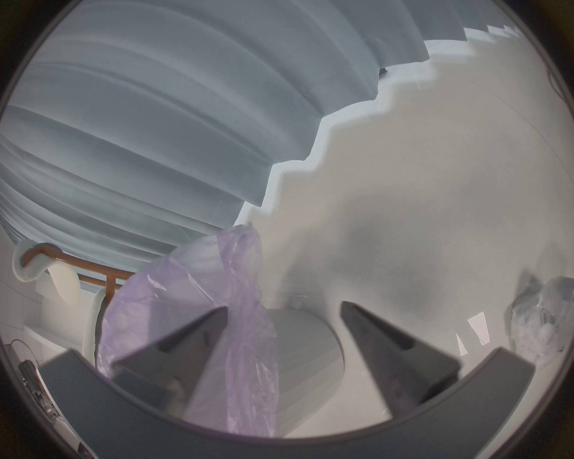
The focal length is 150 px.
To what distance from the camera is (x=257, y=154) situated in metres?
0.422

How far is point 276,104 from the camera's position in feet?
0.871

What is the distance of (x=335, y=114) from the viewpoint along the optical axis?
12.80 inches

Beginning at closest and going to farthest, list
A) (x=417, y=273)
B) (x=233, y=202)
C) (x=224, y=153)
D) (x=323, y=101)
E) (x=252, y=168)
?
(x=417, y=273) < (x=323, y=101) < (x=224, y=153) < (x=252, y=168) < (x=233, y=202)

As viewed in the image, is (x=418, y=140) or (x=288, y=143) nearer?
(x=418, y=140)

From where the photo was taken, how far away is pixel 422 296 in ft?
0.479

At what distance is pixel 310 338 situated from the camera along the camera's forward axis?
18.3 centimetres

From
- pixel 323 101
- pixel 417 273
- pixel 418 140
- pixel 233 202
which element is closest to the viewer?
pixel 417 273

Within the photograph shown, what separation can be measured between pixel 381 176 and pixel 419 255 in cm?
14.1

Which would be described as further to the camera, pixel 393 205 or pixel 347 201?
pixel 347 201

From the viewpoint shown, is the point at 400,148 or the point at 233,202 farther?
the point at 233,202

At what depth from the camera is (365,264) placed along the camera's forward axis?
0.217m

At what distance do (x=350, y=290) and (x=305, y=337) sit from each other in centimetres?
9.7

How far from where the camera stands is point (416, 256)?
16.6 cm

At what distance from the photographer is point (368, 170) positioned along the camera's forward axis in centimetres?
24.9

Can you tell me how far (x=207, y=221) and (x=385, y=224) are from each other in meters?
0.517

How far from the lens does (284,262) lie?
0.336 m

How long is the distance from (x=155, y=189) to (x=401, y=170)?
0.591 meters

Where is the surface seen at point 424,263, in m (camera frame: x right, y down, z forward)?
(0.178, 0.043, 0.156)

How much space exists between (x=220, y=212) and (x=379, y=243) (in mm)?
477

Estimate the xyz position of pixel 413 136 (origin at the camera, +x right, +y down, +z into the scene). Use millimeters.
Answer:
(215, -160, 192)

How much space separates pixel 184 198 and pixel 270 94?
0.376 meters

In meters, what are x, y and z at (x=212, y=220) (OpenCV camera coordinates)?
(-0.259, -0.035, 0.508)
